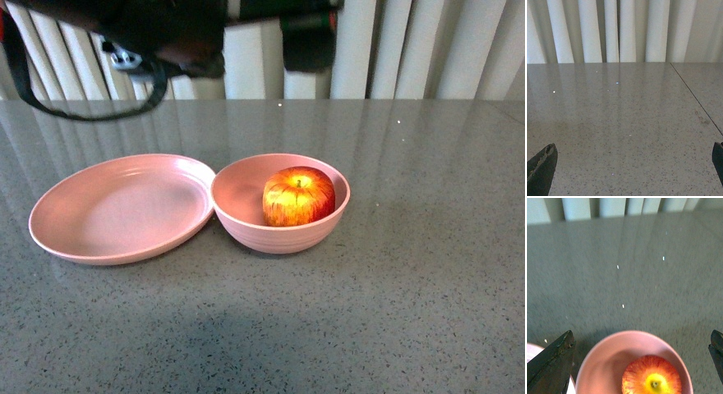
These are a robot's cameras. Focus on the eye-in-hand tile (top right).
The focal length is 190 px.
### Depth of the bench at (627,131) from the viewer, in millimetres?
approximately 362 mm

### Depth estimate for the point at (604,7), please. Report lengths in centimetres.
approximately 64.5 cm

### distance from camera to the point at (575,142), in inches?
approximately 13.2 in

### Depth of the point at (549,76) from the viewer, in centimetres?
approximately 60.0 cm

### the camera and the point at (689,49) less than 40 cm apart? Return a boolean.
false

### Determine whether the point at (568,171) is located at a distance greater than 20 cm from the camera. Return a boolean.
true

